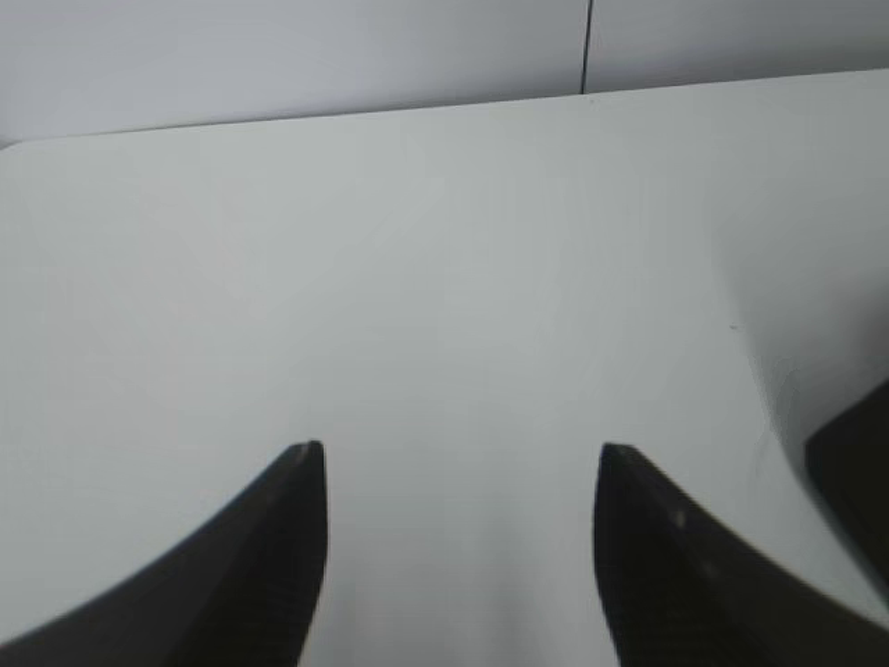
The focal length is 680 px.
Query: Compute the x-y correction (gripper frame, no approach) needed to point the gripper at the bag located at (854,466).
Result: Shift 14.4 cm right and 6.8 cm down.
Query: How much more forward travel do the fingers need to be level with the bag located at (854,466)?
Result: Approximately 11.0 cm.
